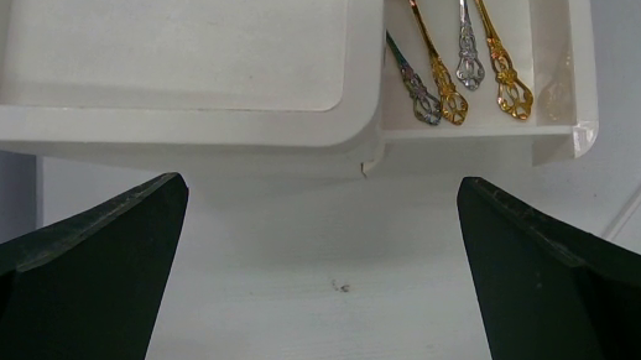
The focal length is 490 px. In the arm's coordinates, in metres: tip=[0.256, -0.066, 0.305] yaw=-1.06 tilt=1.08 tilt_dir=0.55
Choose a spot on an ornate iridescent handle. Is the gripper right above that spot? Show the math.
Ornate iridescent handle: pixel (427, 113)
Going straight down, the gripper lands at: (357, 213)
Gap right in the picture: about 0.056 m
Gap up in the picture: about 0.071 m
Picture right, in the arm's axes = (cos(yaw), sin(yaw)) = (cos(-1.06), sin(-1.06)) = (0.489, -0.872)
Picture up, in the arm's axes = (-sin(yaw), cos(yaw)) = (0.872, 0.489)
Move = gap right * picture right + gap up * picture up = 0.056 * (0.489, -0.872) + 0.071 * (0.872, 0.489) = (0.089, -0.014) m
Target = tip + move = (0.256, -0.066) + (0.089, -0.014) = (0.345, -0.080) m
Distance to move = sqrt(0.089^2 + (-0.014)^2) = 0.090 m
Lined up (within 0.02 m)? 0.090 >= 0.02, so no
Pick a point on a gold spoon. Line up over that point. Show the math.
Gold spoon: pixel (515, 98)
Going straight down, the gripper lands at: (357, 213)
Gap right in the picture: about 0.120 m
Gap up in the picture: about 0.082 m
Picture right, in the arm's axes = (cos(yaw), sin(yaw)) = (cos(-1.06), sin(-1.06)) = (0.489, -0.872)
Picture up, in the arm's axes = (-sin(yaw), cos(yaw)) = (0.872, 0.489)
Move = gap right * picture right + gap up * picture up = 0.120 * (0.489, -0.872) + 0.082 * (0.872, 0.489) = (0.130, -0.065) m
Target = tip + move = (0.256, -0.066) + (0.130, -0.065) = (0.386, -0.131) m
Distance to move = sqrt(0.130^2 + (-0.065)^2) = 0.145 m
Lined up before moving (within 0.02 m)? 0.145 >= 0.02, so no
